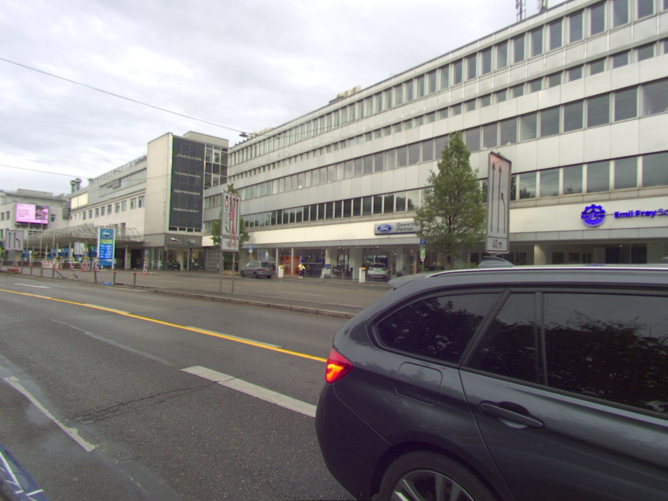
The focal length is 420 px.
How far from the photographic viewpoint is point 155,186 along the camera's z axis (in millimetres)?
61229

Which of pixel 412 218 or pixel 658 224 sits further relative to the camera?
pixel 412 218

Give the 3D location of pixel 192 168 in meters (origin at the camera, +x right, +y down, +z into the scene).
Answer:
(-20.76, -11.78, 60.89)

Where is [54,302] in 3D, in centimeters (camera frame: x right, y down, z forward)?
(-905, 163, 1341)

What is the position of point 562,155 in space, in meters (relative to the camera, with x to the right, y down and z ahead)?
(12.85, -5.18, 23.56)

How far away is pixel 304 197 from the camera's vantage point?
4240cm

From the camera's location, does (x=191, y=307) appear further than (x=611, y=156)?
No

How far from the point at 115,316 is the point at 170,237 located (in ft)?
169

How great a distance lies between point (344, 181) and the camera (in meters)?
37.8

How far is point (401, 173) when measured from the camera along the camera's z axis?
32.5m

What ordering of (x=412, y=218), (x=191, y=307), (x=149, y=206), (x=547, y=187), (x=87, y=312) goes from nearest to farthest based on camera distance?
(x=87, y=312) → (x=191, y=307) → (x=547, y=187) → (x=412, y=218) → (x=149, y=206)

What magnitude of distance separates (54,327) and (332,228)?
30.9 m

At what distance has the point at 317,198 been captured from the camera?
40.5 metres

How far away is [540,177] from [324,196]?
20.0 m

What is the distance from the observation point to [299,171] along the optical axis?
4319 centimetres

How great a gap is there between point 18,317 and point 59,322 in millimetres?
1772

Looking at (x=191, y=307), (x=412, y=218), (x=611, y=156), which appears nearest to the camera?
(x=191, y=307)

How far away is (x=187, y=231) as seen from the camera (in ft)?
198

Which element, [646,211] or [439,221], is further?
[439,221]

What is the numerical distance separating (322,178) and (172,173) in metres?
26.3

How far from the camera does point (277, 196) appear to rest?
46.4 m

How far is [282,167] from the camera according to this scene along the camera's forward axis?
53.1 metres

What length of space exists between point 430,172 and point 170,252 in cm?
5425
